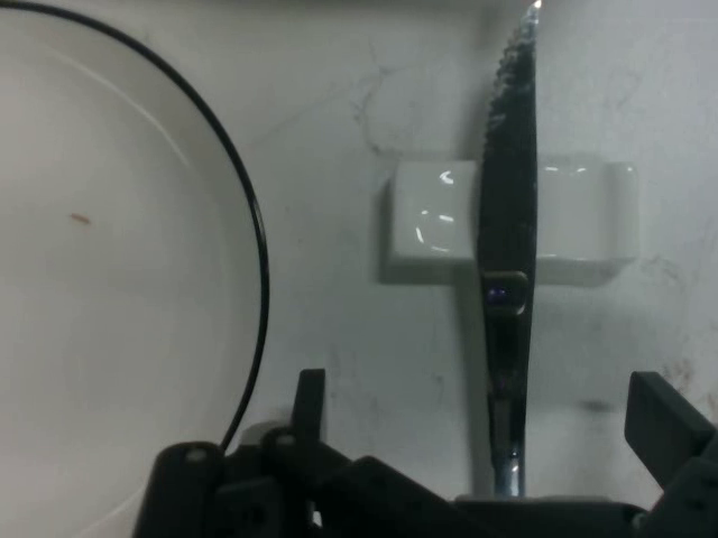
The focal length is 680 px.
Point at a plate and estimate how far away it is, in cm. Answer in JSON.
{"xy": [136, 277], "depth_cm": 21.3}
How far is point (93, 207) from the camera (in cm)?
21.7
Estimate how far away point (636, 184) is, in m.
0.20
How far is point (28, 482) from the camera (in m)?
0.20
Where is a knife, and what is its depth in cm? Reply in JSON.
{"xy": [509, 168], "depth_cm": 19.3}
